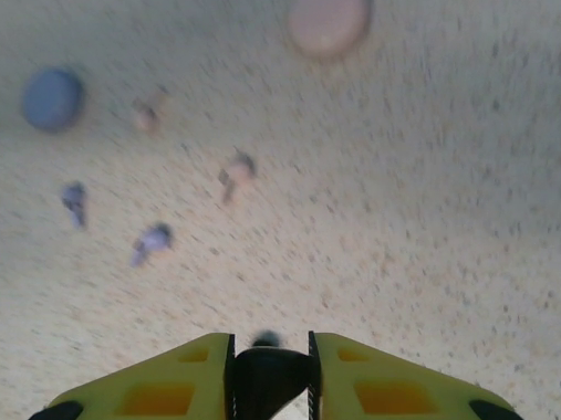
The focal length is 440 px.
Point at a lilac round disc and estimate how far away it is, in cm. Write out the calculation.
Position in the image: (51, 105)
Edges: (48, 131), (56, 68)
Apparent size = √((56 − 48)² + (131 − 68)²) = 64 px
True size ≈ 4.8 cm
Depth = focal length × true size ÷ apparent size = 440 × 4.8 ÷ 64 = 33.0 cm
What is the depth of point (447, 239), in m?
0.227
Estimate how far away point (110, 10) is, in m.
0.339
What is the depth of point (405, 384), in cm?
6.8
